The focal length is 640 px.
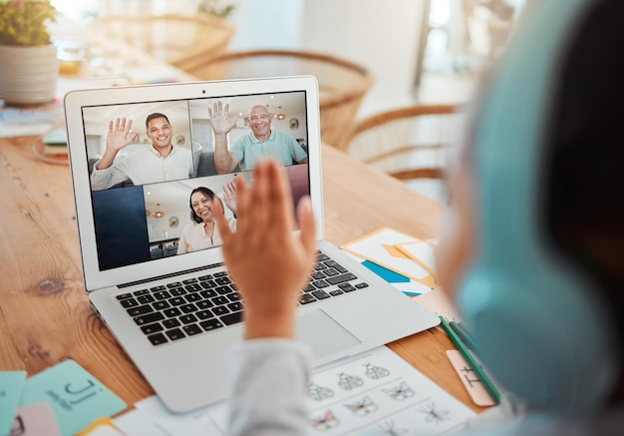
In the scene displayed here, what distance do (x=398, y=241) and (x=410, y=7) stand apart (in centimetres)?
346

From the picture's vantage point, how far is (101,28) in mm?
2975

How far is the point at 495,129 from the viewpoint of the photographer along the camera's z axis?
402mm

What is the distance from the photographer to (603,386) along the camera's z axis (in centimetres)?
41

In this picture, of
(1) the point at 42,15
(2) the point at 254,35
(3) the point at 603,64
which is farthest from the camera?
(2) the point at 254,35

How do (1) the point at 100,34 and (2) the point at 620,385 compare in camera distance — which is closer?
(2) the point at 620,385

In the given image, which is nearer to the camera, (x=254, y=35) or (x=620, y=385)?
(x=620, y=385)

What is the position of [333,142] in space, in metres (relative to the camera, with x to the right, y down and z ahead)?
(0.07, -0.23, 1.97)

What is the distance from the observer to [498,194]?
0.40 m

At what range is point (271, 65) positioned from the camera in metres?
2.80

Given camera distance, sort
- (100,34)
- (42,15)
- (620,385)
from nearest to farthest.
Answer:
1. (620,385)
2. (42,15)
3. (100,34)

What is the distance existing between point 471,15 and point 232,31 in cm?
210

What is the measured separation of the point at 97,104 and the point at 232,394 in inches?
17.2

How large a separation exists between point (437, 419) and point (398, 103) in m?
3.92

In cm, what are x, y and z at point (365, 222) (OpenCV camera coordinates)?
(9, 1, 111)

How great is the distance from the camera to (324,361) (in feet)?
2.38

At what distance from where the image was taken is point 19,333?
0.75 m

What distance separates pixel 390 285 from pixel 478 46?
154 inches

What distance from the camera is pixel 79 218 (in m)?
0.78

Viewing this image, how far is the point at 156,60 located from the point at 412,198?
1225mm

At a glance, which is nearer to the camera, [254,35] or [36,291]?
[36,291]

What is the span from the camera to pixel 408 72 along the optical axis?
442cm

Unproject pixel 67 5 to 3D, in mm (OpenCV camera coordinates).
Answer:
(-1266, -1098, 3309)
